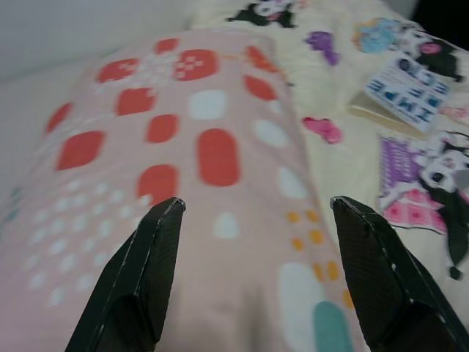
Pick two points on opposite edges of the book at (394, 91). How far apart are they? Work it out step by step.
Actual span ≈ 14.1 cm
Edges: (370, 79), (437, 113)
Span in the image = √((437 − 370)² + (113 − 79)²) = 75 px
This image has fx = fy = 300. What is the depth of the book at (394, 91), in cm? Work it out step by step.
Depth = focal length × actual span ÷ span in the image = 300 × 14.1 ÷ 75 = 56.4 cm
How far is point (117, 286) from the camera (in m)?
0.069
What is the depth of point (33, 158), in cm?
36.2
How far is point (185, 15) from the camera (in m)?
0.866
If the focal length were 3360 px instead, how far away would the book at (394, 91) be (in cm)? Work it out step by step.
Depth = focal length × actual span ÷ span in the image = 3360 × 14.1 ÷ 75 = 631.7 cm
